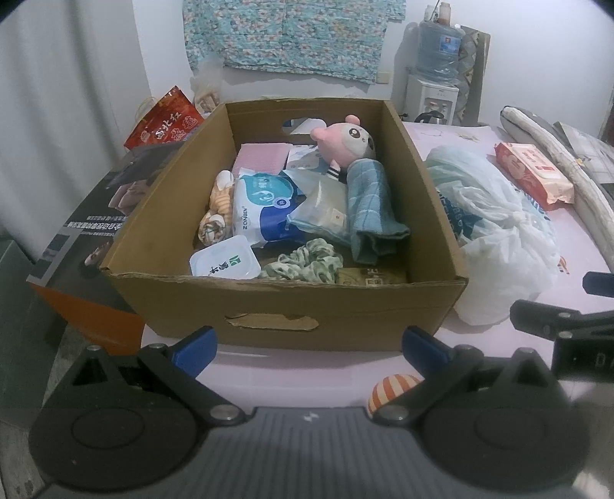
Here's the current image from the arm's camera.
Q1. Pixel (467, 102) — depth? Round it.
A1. 59 inches.

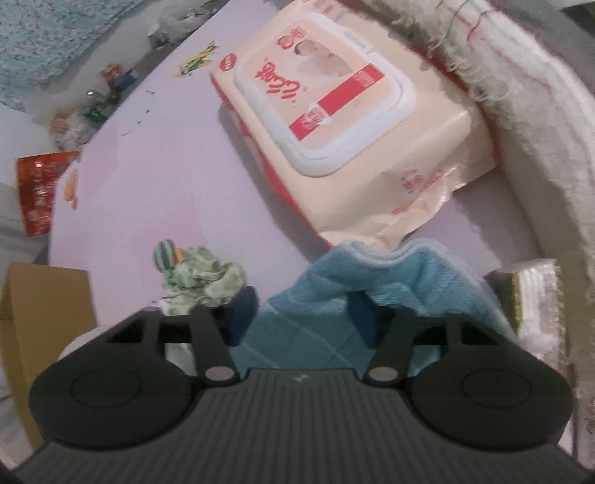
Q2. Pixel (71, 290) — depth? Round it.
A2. 9 inches.

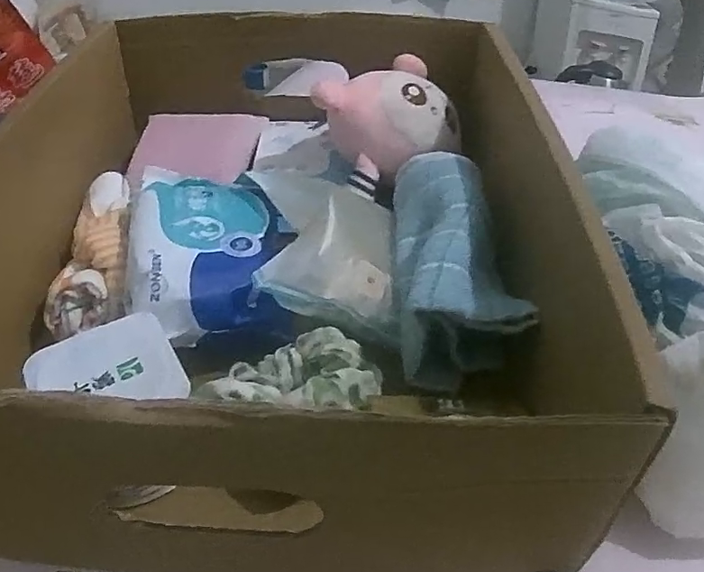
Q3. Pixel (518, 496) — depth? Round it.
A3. 8 inches.

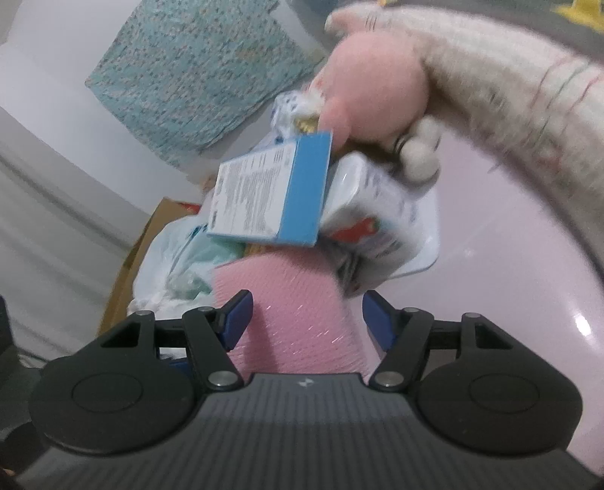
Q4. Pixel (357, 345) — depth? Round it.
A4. 6 inches.

